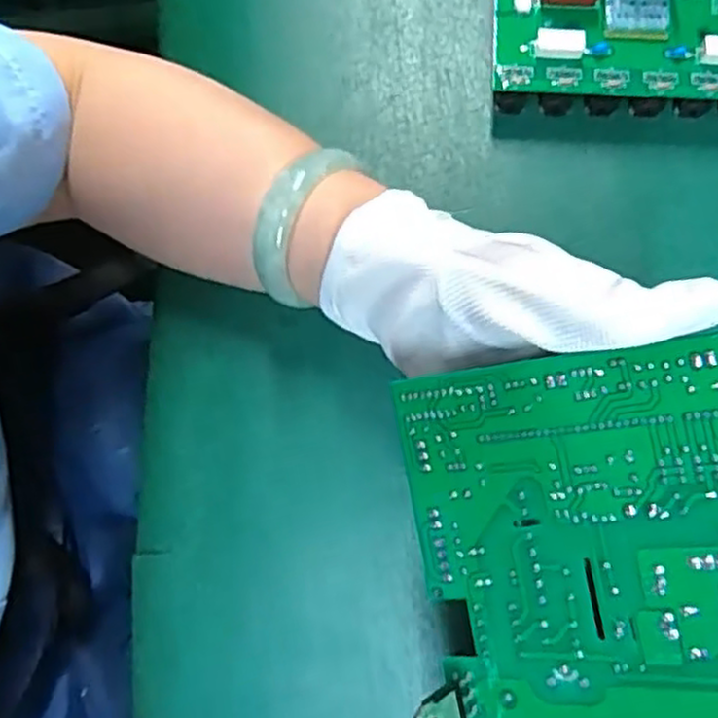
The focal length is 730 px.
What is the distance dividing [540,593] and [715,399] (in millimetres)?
84

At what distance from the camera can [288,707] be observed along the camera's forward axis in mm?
336

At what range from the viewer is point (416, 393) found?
252mm

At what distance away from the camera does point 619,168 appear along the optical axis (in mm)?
352

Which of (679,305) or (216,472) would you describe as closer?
(679,305)

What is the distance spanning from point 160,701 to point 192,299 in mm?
176

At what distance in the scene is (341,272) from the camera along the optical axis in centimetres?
27.3

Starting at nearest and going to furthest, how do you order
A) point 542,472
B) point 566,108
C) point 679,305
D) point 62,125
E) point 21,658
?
point 679,305 → point 542,472 → point 62,125 → point 566,108 → point 21,658

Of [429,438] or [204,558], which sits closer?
[429,438]

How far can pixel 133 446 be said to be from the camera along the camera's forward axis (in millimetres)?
429

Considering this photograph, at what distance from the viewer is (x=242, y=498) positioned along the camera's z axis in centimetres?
34.9

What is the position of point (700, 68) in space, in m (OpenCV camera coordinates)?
(0.162, -0.138, 0.321)

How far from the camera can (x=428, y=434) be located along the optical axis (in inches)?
9.93

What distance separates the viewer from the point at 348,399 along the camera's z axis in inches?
13.67

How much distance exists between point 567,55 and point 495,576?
233 mm

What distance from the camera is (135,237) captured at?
348mm

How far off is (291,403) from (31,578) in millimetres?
176

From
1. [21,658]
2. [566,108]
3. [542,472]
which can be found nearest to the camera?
[542,472]

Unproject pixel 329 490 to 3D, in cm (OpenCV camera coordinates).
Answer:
(-1.2, 5.8, 34.3)

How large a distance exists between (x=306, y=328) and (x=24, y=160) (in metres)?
0.14

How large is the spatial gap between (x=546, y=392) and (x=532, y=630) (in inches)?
3.03

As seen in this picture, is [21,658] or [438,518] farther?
[21,658]

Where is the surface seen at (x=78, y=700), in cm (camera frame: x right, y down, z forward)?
(-15.0, 18.3, 44.0)
